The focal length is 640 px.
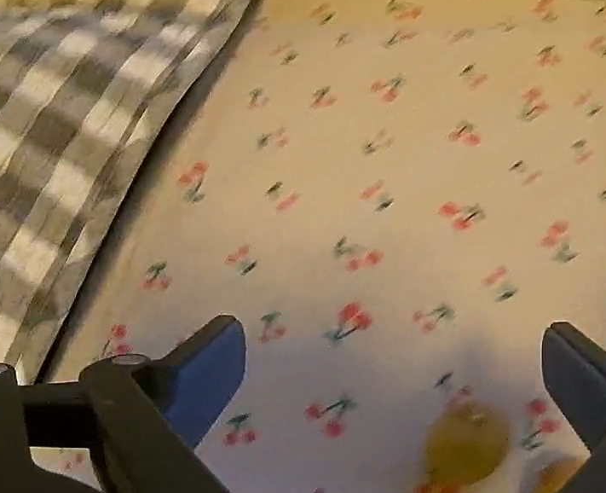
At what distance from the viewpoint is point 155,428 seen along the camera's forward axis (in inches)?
3.29

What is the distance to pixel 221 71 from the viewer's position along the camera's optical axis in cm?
29.6

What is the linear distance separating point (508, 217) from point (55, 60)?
19.4 centimetres

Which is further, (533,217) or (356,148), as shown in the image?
(356,148)

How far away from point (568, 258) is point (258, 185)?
0.129 meters

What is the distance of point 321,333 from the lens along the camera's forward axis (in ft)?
0.736

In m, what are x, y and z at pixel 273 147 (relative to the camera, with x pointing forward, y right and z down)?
(0.271, -0.013, -0.042)

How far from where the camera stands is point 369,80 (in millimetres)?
290

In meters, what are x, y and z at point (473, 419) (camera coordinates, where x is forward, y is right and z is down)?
(0.184, 0.050, 0.053)

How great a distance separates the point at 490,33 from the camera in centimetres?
30.0

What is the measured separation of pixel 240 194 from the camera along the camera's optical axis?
25.8cm

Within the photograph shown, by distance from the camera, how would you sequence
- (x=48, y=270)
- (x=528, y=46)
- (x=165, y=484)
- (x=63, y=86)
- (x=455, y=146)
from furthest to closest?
(x=528, y=46), (x=455, y=146), (x=63, y=86), (x=48, y=270), (x=165, y=484)

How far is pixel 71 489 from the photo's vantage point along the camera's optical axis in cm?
6.7

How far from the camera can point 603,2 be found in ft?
1.027

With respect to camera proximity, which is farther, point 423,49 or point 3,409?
point 423,49

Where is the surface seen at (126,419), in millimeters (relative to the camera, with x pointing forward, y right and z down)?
(86, -26, 25)

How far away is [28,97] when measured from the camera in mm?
223

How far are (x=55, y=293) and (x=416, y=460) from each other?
13.1 centimetres

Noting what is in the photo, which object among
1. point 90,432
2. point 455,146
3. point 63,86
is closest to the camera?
point 90,432

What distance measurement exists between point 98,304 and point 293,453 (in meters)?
0.092

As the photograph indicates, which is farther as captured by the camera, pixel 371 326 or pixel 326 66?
pixel 326 66

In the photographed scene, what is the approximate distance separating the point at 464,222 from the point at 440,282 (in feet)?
0.098

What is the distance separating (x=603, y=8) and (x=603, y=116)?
0.083 m
